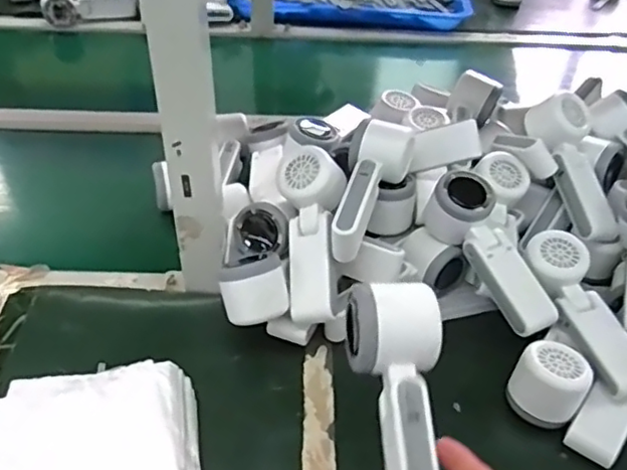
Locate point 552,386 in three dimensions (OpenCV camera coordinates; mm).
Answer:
(198, 126, 508)

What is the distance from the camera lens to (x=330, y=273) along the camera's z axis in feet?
1.798

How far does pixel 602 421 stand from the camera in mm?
510

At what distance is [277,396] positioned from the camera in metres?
0.540

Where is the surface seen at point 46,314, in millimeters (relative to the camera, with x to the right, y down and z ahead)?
(-256, 76, 580)

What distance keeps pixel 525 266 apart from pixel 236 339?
278 millimetres

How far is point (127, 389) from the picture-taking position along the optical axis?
484 mm

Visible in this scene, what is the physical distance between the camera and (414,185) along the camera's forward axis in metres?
0.636

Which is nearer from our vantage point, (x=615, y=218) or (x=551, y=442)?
(x=551, y=442)

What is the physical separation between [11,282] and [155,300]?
0.165m

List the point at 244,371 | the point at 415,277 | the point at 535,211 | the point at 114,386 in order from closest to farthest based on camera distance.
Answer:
the point at 114,386
the point at 244,371
the point at 415,277
the point at 535,211

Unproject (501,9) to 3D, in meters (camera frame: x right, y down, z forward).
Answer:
(0.398, -0.476, 1.314)

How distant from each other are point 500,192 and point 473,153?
0.164 ft

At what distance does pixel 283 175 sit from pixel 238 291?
4.83 inches

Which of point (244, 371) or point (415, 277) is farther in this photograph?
point (415, 277)

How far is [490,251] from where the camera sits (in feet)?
1.880

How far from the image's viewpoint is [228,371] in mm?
555

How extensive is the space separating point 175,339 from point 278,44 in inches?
30.33

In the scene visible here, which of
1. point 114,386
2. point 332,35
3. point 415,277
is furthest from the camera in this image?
point 332,35

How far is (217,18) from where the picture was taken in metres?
1.165

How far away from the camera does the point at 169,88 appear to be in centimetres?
47.6

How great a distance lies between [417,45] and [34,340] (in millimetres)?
921
